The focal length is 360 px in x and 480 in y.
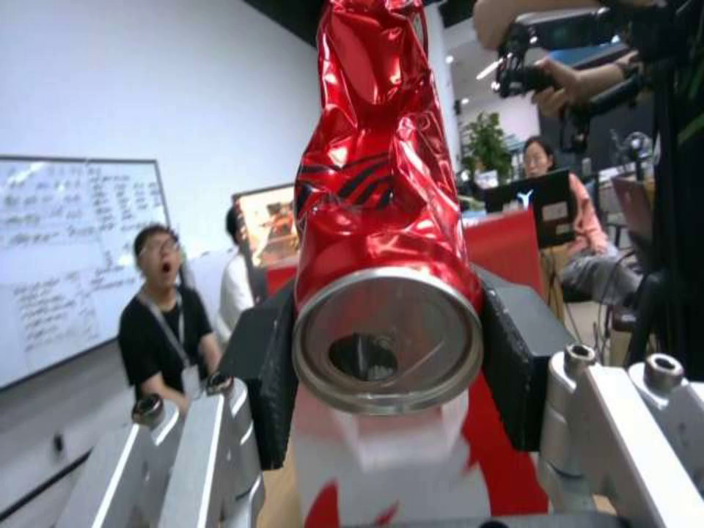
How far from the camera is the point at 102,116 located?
2.478 meters

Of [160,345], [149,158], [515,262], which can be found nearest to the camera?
[515,262]

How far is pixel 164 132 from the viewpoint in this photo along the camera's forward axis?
114.41 inches

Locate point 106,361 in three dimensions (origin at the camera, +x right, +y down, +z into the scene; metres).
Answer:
(-1.674, 0.487, 2.412)

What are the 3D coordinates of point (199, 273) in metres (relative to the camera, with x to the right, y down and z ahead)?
(-1.293, 0.039, 3.017)

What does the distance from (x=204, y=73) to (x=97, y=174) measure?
1.408 meters

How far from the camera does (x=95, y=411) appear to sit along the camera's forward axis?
2.333 meters

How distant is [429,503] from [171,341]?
66.83 inches

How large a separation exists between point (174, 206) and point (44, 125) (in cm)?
90.9

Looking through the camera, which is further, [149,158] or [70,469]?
[149,158]

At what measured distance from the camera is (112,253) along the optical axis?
2370mm

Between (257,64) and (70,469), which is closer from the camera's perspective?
(70,469)

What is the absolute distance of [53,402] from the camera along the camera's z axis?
6.941ft

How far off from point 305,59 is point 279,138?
1.412 meters

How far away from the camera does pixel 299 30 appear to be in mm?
4854

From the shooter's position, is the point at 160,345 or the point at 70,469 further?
the point at 70,469

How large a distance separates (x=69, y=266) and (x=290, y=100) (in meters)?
3.158

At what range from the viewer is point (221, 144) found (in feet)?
11.341

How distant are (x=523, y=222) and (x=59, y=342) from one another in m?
2.539

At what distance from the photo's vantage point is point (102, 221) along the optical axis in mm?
2330

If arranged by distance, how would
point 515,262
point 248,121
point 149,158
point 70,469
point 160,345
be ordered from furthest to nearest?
point 248,121, point 149,158, point 70,469, point 160,345, point 515,262

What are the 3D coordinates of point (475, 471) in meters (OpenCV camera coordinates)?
(0.113, 0.140, 0.325)

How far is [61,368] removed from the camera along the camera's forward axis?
2166 millimetres
